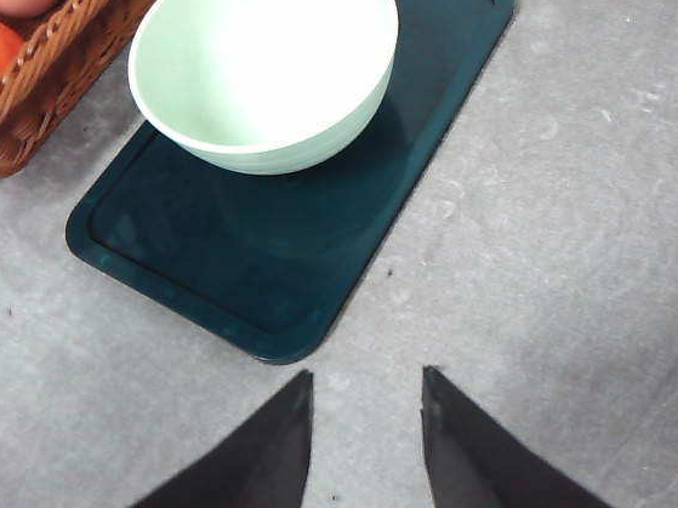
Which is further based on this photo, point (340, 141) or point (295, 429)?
point (340, 141)

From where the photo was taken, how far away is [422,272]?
0.27m

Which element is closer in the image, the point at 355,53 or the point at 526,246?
the point at 526,246

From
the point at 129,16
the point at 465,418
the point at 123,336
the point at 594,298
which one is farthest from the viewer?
the point at 129,16

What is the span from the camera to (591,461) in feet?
0.74

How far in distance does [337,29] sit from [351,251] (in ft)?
0.41

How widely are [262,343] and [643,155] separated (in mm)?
215

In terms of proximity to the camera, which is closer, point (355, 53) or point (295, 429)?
point (295, 429)

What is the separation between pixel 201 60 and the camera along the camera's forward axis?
308mm

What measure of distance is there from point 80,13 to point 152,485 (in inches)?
9.62

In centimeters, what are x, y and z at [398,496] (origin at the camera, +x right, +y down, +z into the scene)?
(2.5, 10.4, 23.4)

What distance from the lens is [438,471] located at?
0.10 meters

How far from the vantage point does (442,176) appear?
293 mm

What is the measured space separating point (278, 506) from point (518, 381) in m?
0.18

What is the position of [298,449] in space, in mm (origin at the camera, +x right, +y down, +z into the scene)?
(-7, 36, 103)

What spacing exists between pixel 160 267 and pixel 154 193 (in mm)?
48

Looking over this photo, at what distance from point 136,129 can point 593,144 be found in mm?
265

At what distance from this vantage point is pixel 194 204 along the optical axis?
310 millimetres

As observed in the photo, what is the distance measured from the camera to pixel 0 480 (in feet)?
0.88

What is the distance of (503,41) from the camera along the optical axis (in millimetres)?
321

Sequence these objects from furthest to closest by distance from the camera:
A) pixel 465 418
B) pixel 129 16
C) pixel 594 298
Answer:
1. pixel 129 16
2. pixel 594 298
3. pixel 465 418

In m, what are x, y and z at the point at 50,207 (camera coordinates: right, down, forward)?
(-0.168, -0.027, 0.330)

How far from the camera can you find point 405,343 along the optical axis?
0.26 metres
